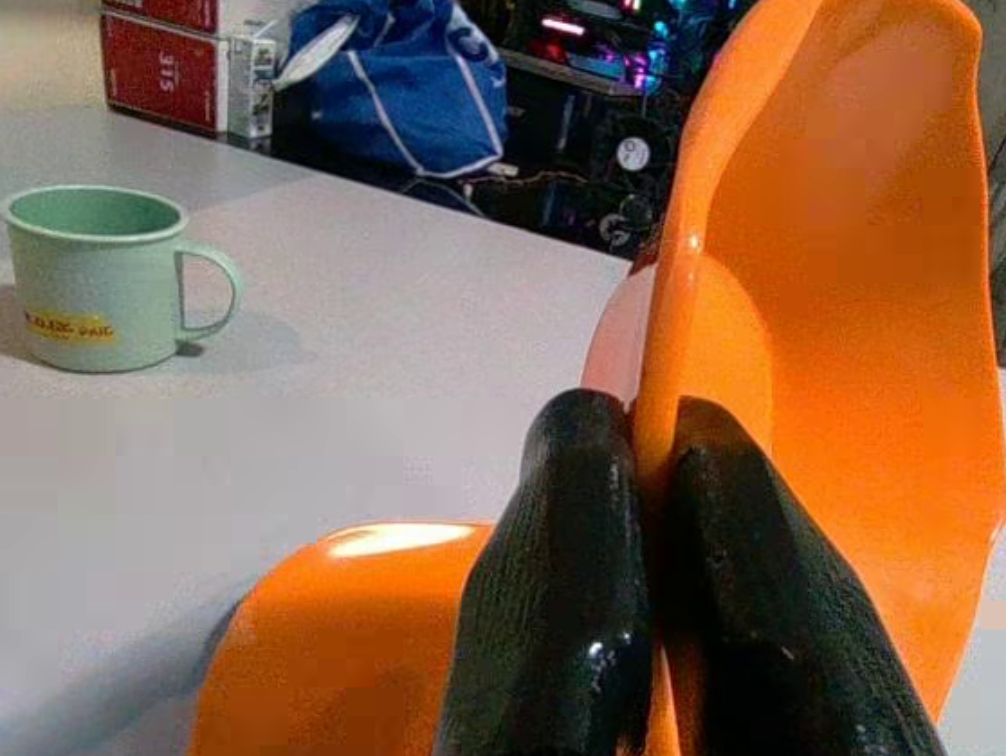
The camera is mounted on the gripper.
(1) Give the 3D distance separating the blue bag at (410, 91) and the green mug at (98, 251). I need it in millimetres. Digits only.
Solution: 583
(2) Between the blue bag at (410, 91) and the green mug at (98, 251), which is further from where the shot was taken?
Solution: blue bag
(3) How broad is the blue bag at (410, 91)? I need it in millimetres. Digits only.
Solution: 268
